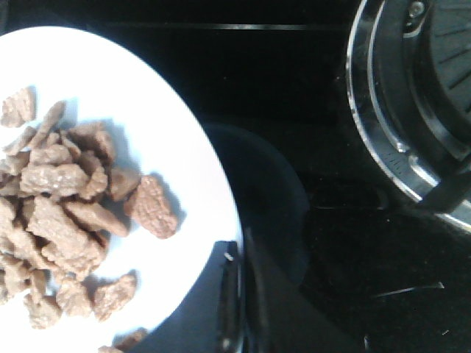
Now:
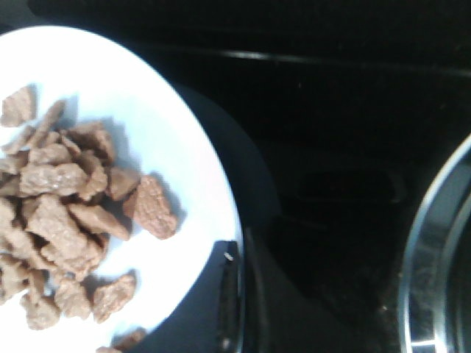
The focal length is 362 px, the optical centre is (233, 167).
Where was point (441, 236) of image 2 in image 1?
[371, 24]
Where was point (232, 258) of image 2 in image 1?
on the gripper
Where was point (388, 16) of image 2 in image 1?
out of view
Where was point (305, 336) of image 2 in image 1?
on the gripper
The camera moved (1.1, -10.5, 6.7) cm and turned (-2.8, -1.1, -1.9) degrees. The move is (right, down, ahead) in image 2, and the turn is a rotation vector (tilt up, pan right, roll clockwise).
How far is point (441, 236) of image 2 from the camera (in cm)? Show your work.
Match in image 1: (371, 24)
Lens distortion: small
Corrected for the turn = (371, 24) rotated by (2.8, 1.1, 1.9) degrees = (387, 7)
Shift in y = 7 − 236 = -229 px
Pixels from centre = 7 − 167 = -160 px
Depth = (focal length × move down − pixels from centre × move ahead) ÷ shift = (362 × (-10.5) − (-160) × 6.7) ÷ (-229) = (-3801 − (-1072)) ÷ (-229) = -2729 ÷ (-229) = 11.9 cm
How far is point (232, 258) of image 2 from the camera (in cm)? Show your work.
Match in image 1: it moves with the camera, so can't triangulate
Depth ≈ 9.9 cm
